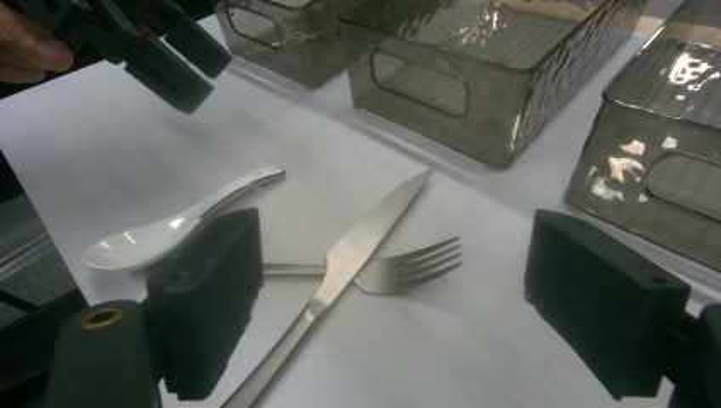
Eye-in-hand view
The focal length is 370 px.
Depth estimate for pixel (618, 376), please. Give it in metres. 0.070
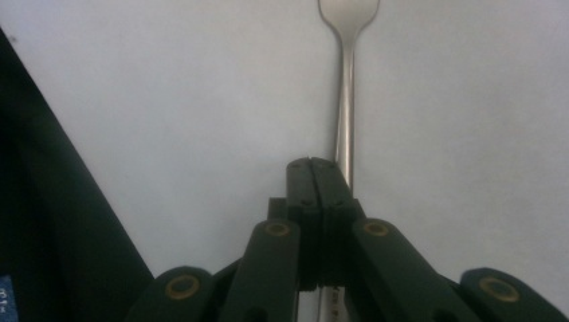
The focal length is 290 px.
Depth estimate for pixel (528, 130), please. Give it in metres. 0.108
